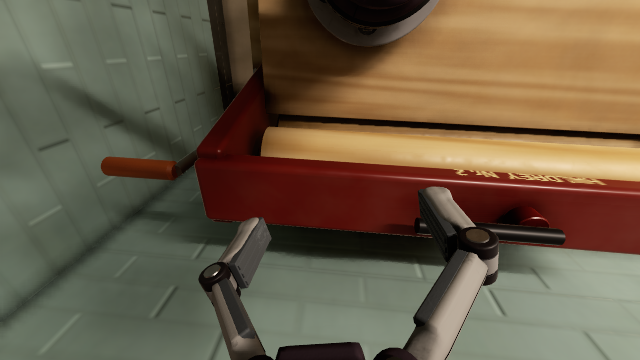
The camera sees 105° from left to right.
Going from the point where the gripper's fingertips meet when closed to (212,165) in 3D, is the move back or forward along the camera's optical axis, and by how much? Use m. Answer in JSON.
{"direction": "forward", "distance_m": 0.132}

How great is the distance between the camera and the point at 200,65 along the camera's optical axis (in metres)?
0.909

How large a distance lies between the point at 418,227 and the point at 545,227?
11.9cm

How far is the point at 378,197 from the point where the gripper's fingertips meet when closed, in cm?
14.1

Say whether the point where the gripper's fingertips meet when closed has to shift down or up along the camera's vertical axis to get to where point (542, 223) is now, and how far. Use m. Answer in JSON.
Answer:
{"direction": "down", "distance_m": 0.020}

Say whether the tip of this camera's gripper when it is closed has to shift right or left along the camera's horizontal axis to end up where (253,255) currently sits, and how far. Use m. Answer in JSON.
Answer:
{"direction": "left", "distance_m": 0.041}

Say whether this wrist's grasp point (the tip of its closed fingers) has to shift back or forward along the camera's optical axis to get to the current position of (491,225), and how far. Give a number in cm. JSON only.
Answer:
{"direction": "forward", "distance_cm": 10.4}

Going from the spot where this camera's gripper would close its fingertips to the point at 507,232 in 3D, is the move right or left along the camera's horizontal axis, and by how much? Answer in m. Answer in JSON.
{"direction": "right", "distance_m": 0.163}

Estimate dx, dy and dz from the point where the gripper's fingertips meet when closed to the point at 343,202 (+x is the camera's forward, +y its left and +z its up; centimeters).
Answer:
(13.8, -1.6, -0.3)

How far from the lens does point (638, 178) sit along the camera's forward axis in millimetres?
308

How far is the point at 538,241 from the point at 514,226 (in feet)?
0.078

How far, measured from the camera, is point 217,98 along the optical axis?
41.39 inches

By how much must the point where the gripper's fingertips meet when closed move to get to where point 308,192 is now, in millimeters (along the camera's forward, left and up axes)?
(136, 22, 7)

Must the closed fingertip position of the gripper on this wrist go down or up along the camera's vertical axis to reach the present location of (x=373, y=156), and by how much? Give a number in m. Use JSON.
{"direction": "up", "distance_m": 0.052}

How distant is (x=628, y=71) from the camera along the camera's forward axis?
0.338 m

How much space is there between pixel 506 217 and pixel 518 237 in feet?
0.097

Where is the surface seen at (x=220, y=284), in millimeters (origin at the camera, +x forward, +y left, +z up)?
(95, 38, -40)

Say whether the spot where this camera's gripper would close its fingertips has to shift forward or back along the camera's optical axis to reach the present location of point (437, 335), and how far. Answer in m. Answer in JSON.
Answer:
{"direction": "back", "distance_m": 0.066}

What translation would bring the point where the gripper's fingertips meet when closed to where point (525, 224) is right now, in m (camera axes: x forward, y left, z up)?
(0.108, -0.187, -0.022)

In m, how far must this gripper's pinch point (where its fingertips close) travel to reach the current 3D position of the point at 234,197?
0.181
